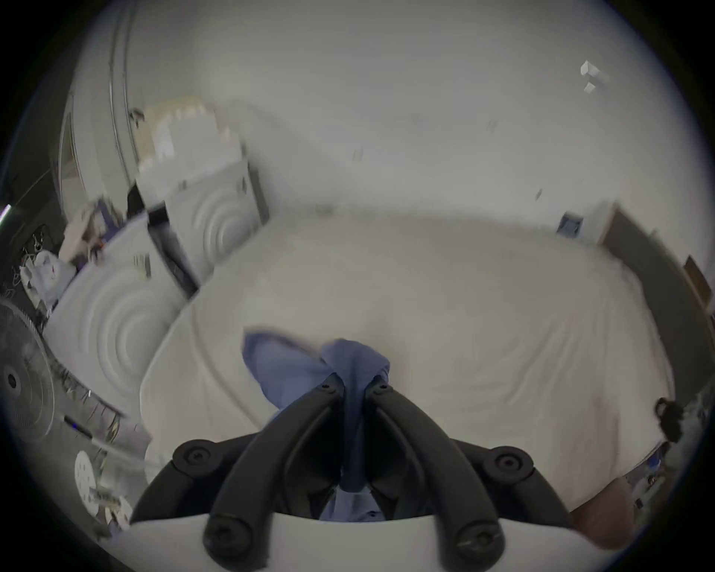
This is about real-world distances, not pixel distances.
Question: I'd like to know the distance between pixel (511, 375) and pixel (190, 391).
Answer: roughly 0.798 metres

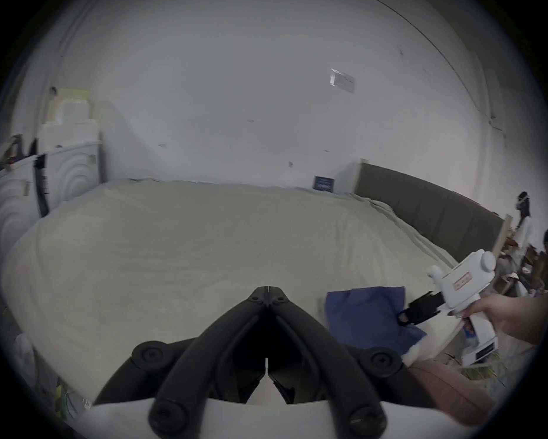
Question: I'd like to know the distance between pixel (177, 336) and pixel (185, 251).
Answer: roughly 0.230 metres

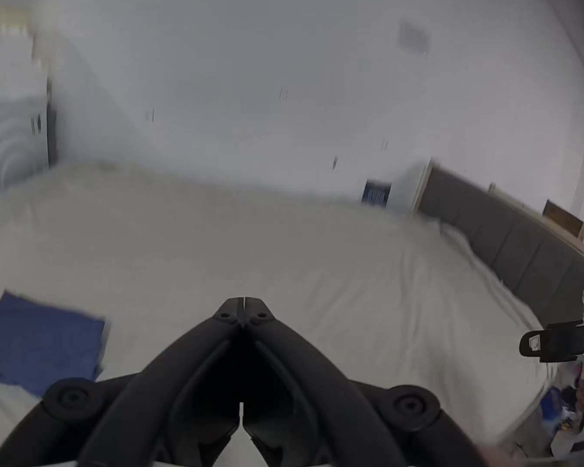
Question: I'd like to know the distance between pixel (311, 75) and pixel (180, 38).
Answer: roughly 0.658 metres

